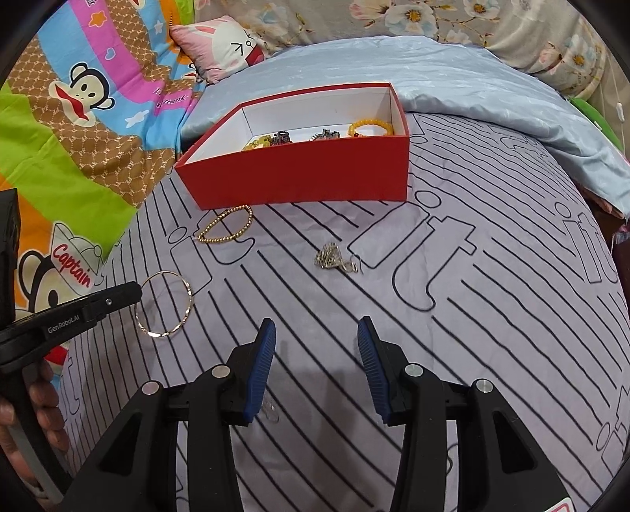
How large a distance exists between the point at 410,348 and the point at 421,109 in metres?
0.352

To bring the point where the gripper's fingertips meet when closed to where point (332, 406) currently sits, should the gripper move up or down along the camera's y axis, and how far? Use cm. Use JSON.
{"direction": "down", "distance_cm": 4.9}

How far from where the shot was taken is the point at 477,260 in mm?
160

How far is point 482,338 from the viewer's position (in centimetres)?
13.0

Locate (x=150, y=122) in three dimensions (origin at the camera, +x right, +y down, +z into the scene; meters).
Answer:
(-0.390, -0.336, 0.401)

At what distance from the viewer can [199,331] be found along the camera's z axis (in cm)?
17.6

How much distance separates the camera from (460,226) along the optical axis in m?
0.180

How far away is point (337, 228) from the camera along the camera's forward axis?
7.99 inches

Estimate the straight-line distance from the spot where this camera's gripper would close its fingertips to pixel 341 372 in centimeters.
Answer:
3.6

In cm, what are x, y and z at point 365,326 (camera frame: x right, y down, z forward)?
(2.3, 2.9, 11.1)

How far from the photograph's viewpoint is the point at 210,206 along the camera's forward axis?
0.837 feet

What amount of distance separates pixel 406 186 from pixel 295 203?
10.5cm

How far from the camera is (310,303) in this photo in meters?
0.172

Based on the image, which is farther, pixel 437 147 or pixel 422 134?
pixel 422 134

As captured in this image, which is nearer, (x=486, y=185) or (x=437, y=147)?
(x=486, y=185)

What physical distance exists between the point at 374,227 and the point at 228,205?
0.518 feet

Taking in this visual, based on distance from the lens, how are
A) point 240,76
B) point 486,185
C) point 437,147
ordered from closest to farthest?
point 486,185, point 437,147, point 240,76

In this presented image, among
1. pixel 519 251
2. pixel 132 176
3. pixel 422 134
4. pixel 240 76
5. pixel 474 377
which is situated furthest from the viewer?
pixel 240 76

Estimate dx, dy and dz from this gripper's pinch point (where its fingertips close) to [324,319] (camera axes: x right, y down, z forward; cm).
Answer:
(0.4, 0.0, 3.5)

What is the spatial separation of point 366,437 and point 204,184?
0.854ft

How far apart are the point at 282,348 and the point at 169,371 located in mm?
102

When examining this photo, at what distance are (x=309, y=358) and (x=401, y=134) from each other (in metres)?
0.210

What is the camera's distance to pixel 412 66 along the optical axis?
0.406m

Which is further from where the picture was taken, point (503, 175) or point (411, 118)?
point (411, 118)

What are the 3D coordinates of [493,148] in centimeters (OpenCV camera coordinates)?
(23.4, -15.4, 23.3)

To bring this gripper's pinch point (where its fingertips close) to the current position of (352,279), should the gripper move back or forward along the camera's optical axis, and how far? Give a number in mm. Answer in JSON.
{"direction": "forward", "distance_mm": 46}

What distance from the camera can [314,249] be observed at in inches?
7.76
